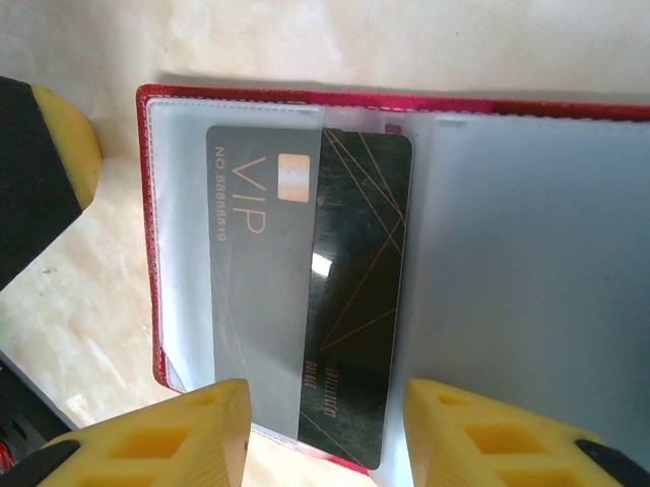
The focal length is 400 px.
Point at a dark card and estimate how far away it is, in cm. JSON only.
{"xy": [361, 264], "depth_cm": 8.7}
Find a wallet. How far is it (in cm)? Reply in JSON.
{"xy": [528, 284], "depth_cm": 7.7}
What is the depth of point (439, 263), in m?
0.083
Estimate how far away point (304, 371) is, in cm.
10.0
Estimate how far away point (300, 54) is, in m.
0.099
